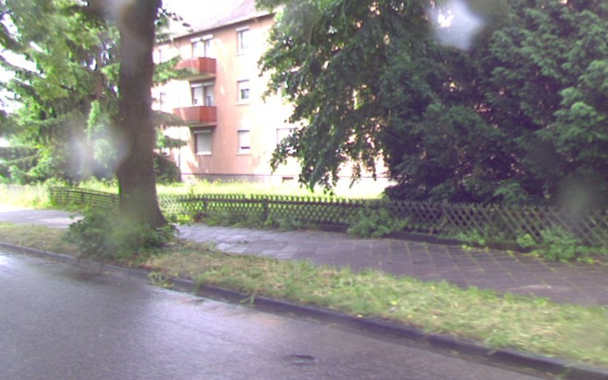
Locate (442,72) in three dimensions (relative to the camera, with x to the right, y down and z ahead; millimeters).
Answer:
(3144, -2600, 14791)

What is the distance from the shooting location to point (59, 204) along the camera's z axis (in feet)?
79.2

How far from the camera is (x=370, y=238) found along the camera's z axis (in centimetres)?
1240

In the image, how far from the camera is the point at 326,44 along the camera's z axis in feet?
59.6

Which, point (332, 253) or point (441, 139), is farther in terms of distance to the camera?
point (441, 139)

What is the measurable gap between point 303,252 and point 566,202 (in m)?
4.40

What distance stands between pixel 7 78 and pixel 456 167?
30.1m

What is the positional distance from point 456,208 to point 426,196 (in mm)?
3028

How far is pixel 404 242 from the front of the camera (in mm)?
11643

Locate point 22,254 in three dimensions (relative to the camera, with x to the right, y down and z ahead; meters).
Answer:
(-5.13, 1.14, 13.49)

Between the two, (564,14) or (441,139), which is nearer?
(564,14)

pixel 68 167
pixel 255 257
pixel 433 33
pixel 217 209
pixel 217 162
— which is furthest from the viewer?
pixel 217 162

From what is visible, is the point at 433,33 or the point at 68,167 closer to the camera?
the point at 433,33

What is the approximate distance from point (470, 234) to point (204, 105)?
104ft

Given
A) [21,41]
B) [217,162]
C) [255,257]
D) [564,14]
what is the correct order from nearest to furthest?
[255,257] < [564,14] < [21,41] < [217,162]

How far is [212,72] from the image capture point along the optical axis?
4016 cm

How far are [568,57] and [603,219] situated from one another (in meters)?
2.76

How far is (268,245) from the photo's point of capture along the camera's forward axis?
12.3 metres

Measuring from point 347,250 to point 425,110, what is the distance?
4.00 m

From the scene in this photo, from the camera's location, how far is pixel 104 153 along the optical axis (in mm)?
31815

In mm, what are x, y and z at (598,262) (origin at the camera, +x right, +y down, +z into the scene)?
(4090, 997, 8862)

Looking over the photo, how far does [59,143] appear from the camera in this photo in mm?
34443

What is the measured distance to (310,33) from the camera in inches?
720
